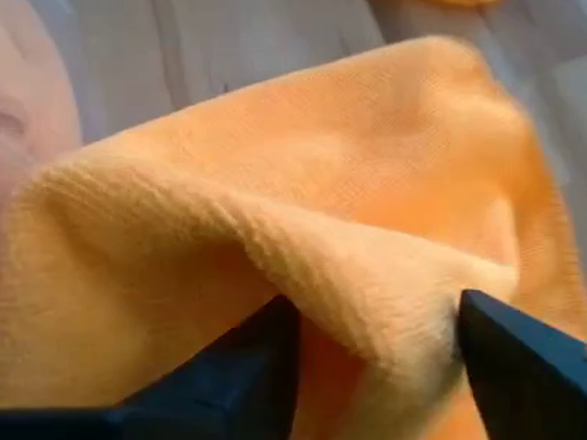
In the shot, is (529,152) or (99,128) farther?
(99,128)

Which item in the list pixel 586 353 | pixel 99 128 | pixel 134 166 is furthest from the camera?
pixel 99 128

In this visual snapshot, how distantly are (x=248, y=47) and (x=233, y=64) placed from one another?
0.01 meters

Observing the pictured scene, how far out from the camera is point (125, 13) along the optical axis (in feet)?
0.81

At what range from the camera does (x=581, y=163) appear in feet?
0.56

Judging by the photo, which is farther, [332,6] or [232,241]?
[332,6]

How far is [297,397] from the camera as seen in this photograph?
0.10 metres

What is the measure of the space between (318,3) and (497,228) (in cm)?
14.1

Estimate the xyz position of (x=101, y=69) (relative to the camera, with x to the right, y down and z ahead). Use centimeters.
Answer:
(-9.0, -7.1, 23.7)

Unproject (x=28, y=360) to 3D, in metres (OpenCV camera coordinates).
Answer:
(-0.050, 0.027, 0.094)

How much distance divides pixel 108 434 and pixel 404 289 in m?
0.06

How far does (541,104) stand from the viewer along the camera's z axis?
18.5 cm

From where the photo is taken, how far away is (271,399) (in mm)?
76

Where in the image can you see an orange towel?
[303,198]

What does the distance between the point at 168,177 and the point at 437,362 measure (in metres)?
0.06

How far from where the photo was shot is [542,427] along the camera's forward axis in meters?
0.07

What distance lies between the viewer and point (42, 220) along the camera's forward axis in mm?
93

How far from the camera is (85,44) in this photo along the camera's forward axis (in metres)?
0.24
